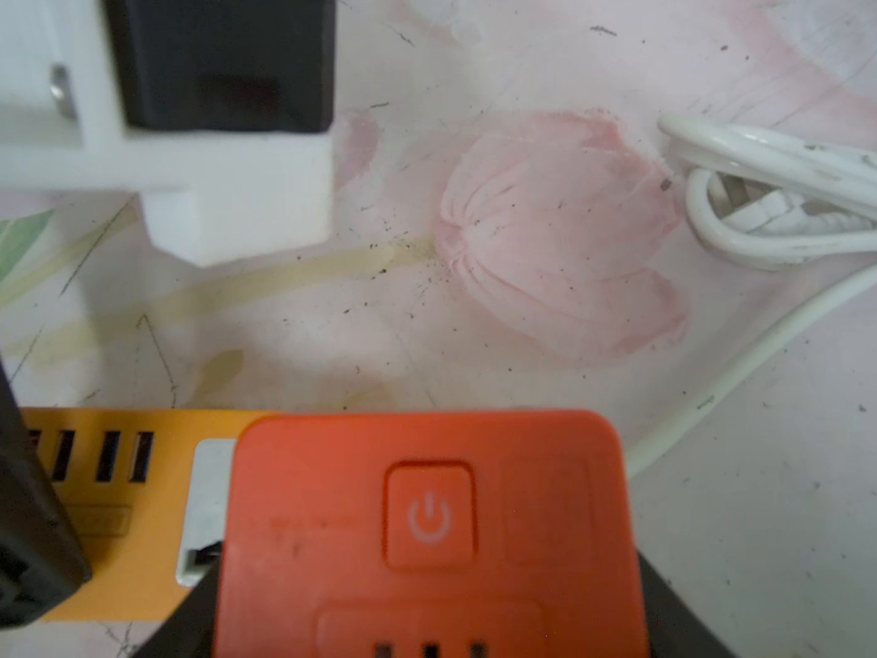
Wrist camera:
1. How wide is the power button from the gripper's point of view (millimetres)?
12 mm or so.
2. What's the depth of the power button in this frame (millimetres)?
Approximately 57 mm.
